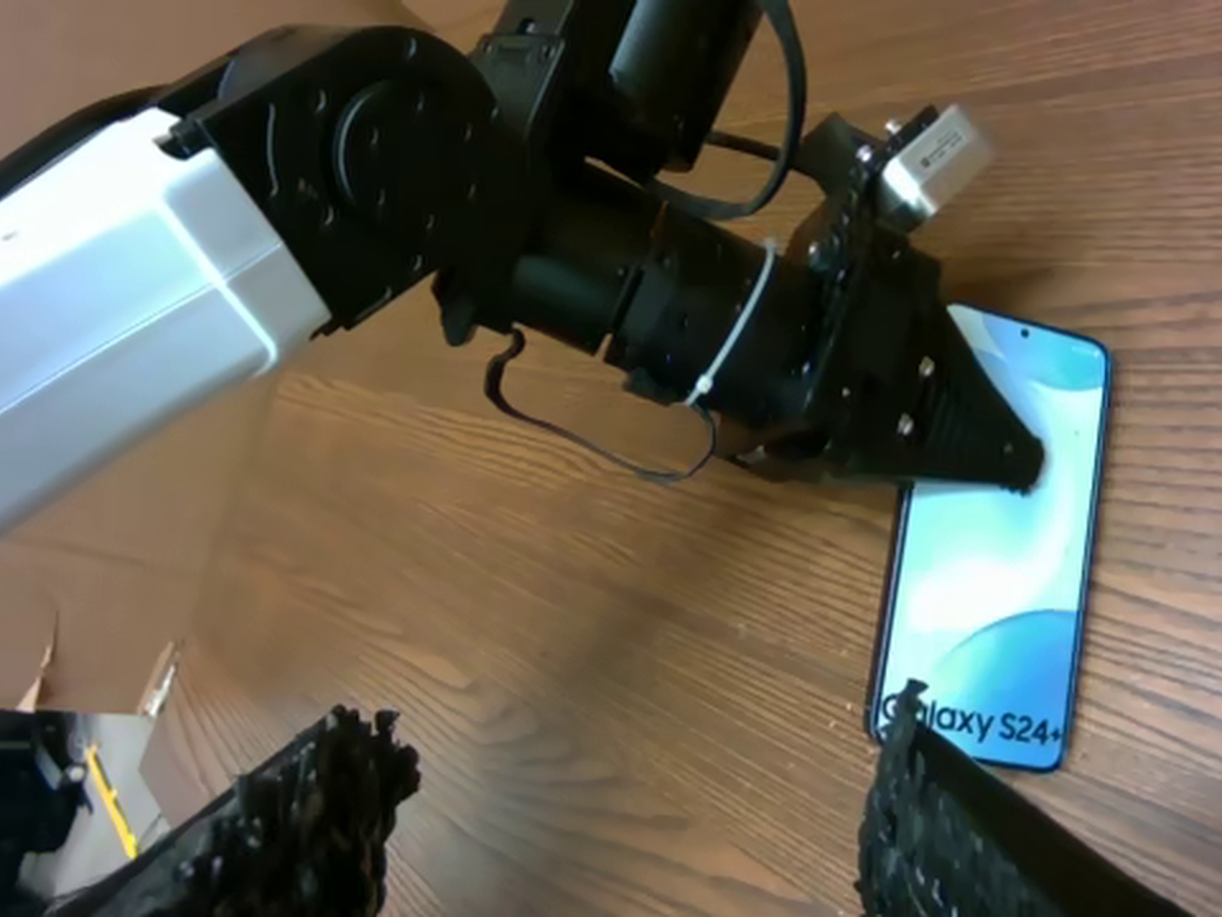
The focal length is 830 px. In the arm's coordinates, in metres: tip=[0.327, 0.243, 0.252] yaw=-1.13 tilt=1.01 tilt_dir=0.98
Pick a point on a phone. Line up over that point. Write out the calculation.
Phone: at (991, 607)
Going straight down, the gripper lands at: (1124, 776)
Gap right in the image ≈ -0.028 m
Gap up in the image ≈ 0.058 m
Image right, in the arm's axes = (cos(yaw), sin(yaw)) = (cos(-1.13), sin(-1.13)) = (0.427, -0.904)
Image up, in the arm's axes = (-sin(yaw), cos(yaw)) = (0.904, 0.427)
Move = gap right × image right + gap up × image up = -0.028 × (0.427, -0.904) + 0.058 × (0.904, 0.427) = (0.040, 0.050) m
Goal = tip + move = (0.327, 0.243) + (0.040, 0.050) = (0.367, 0.293) m
Length of the move = √(0.040² + 0.050²) = 0.064 m
Lined up to begin with (within 0.02 m)? 0.064 ≥ 0.02, so no
